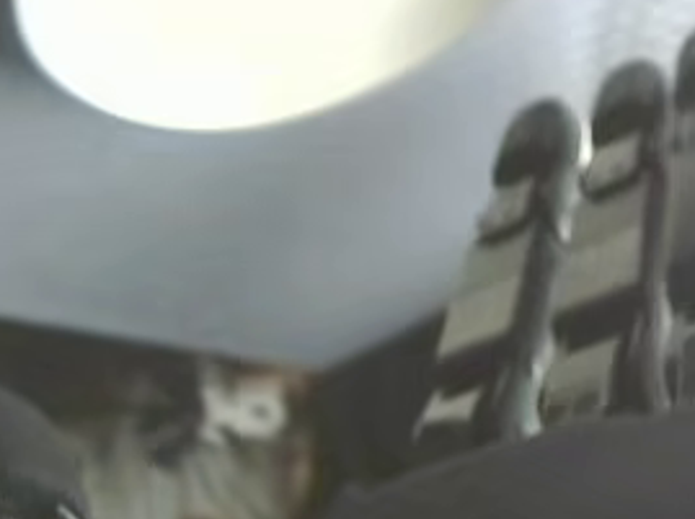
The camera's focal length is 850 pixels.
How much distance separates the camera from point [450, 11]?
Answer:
35.8 cm
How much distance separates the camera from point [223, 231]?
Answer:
53.0 cm
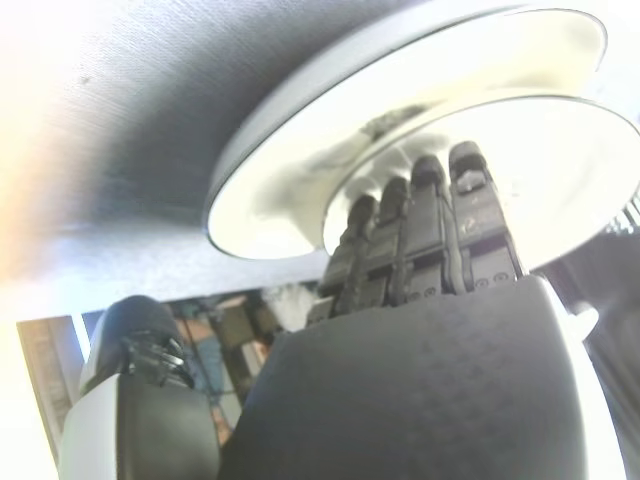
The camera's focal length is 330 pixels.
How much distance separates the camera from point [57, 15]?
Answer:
6.9 cm
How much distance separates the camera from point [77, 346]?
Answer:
45.4 cm
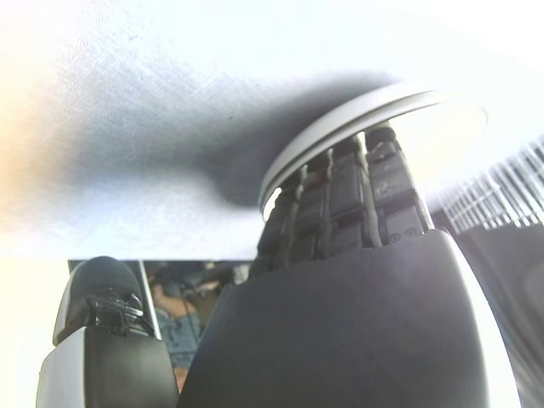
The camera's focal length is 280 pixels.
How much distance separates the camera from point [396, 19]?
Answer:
14.2 cm
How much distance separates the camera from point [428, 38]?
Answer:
16.3 cm
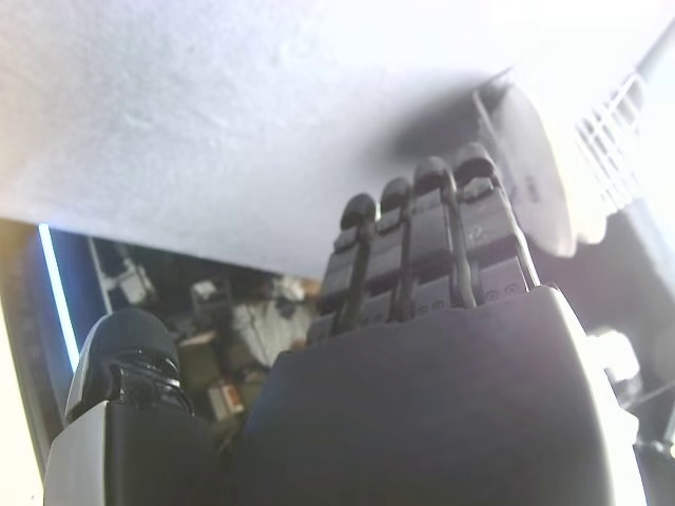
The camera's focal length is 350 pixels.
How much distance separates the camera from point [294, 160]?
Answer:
32.2 cm
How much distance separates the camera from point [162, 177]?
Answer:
26.8 cm
